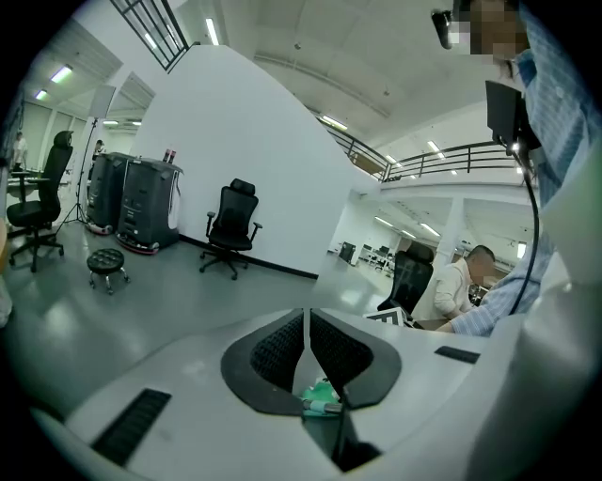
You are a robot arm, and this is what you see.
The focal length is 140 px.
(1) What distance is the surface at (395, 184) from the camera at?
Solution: 338.8 centimeters from the camera.
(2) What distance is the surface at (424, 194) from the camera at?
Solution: 252.0 centimeters from the camera.
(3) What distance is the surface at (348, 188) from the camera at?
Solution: 229.6 centimeters from the camera.
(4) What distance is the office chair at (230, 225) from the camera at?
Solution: 182.6 centimeters from the camera.
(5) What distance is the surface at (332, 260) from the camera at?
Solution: 456.7 centimeters from the camera.
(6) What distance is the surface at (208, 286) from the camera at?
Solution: 128.7 centimeters from the camera.
